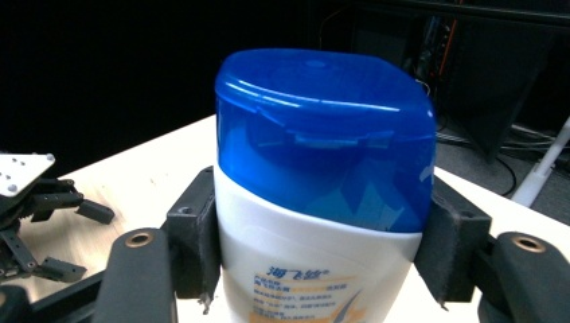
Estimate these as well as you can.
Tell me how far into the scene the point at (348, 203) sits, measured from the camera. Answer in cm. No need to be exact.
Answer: The depth is 6 centimetres.
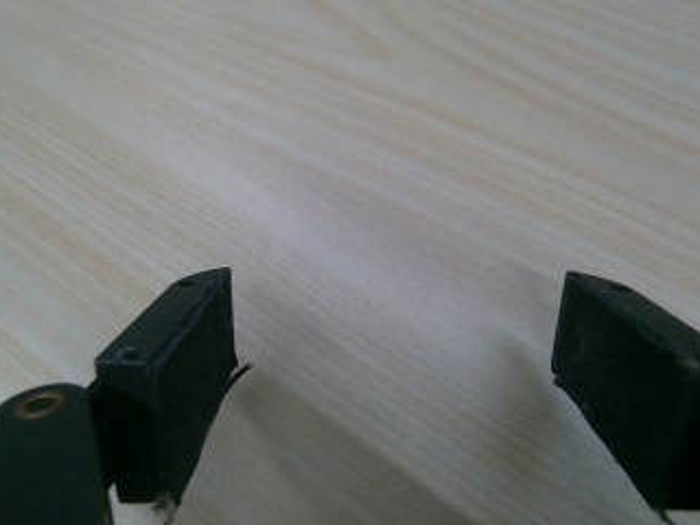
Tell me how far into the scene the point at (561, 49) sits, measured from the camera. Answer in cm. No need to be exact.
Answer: The depth is 16 centimetres.
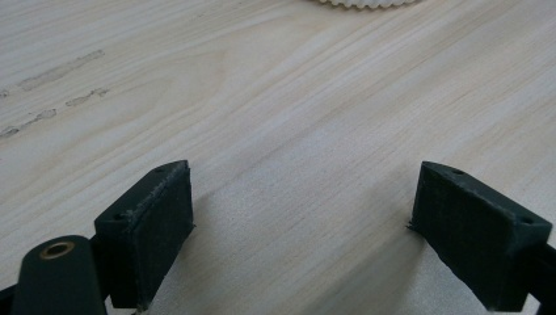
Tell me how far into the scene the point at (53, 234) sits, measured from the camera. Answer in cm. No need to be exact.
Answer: The depth is 11 centimetres.
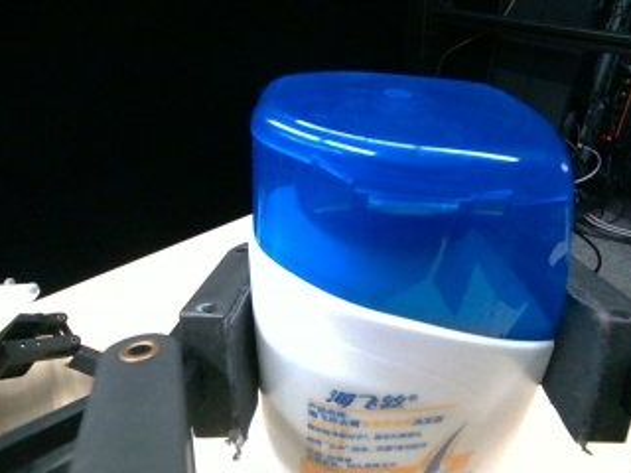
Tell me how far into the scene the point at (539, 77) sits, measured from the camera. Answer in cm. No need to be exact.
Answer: The depth is 112 centimetres.
